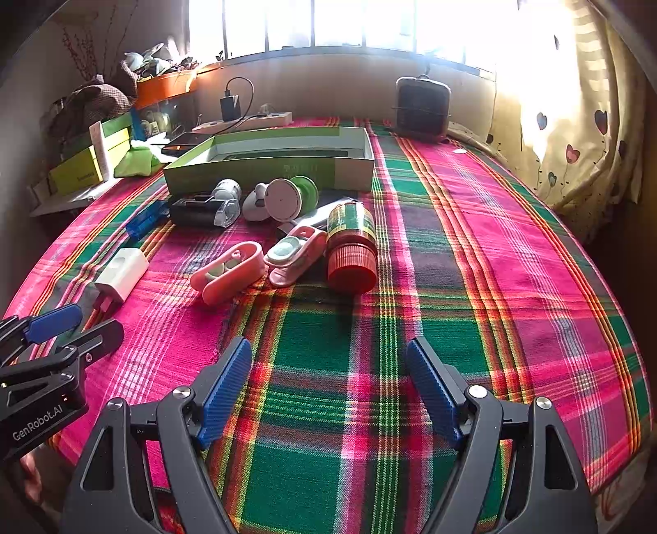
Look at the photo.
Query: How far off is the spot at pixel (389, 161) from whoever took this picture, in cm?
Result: 32.0 centimeters
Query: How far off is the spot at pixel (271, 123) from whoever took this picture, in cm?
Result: 50.2 centimeters
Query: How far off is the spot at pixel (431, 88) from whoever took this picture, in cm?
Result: 35.3 centimeters
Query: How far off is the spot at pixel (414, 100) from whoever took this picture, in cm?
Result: 38.0 centimeters
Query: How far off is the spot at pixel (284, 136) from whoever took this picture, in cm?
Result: 33.5 centimeters
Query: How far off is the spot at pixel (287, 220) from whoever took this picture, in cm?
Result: 19.0 centimeters
